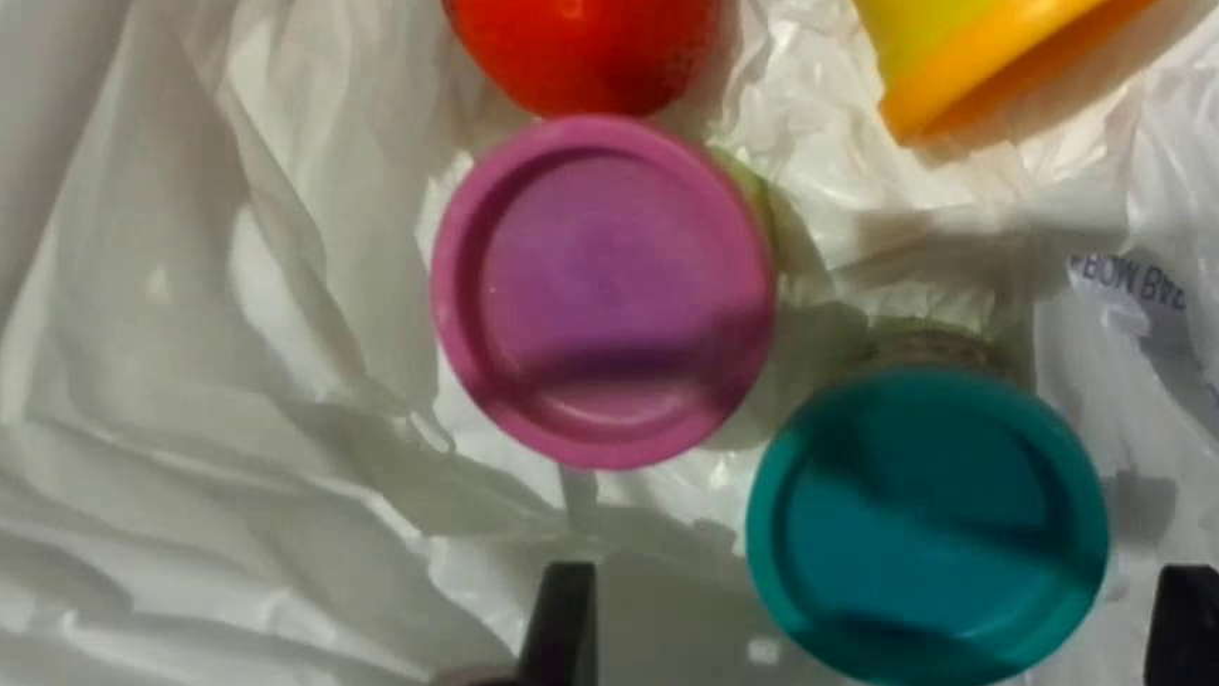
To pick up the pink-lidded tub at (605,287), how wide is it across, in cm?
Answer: 5.0cm
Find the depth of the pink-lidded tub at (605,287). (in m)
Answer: 0.151m
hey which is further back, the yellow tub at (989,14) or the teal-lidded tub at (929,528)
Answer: The teal-lidded tub
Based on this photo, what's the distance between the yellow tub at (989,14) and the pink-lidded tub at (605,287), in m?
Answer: 0.062m
